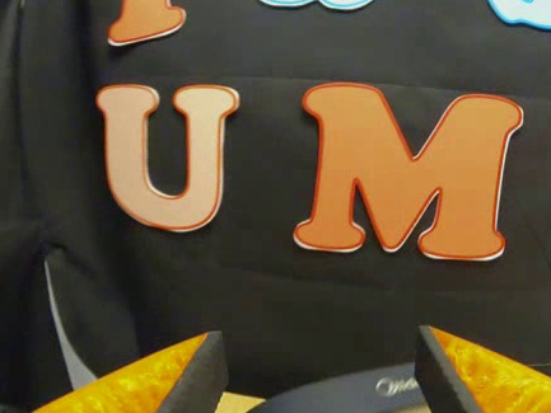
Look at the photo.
Question: Could you estimate how far pixel (x=54, y=381) is from the camera? Use centimeters. Round it. Write numbers in words.
Answer: eighty-nine centimetres

Question: Can you tell me whether pixel (x=533, y=343) or pixel (x=52, y=397) is closer to the camera?
Answer: pixel (x=533, y=343)

Question: What's the distance to pixel (x=290, y=36) from the camera position? Use centimeters. Round it. Write numbers in words.
Answer: sixty-three centimetres

Question: Give me the depth of pixel (x=512, y=287). Use centimeters. Round it. Write numbers in words.
Answer: sixty-one centimetres

Question: Depth reading at pixel (x=246, y=6)? Use centimeters. Round it. Write numbers in words.
Answer: sixty-four centimetres

Question: Kindly provide the distance between pixel (x=327, y=137) and pixel (x=54, y=381). Use centimeters. Round it. Write numbers in words.
Answer: one hundred centimetres

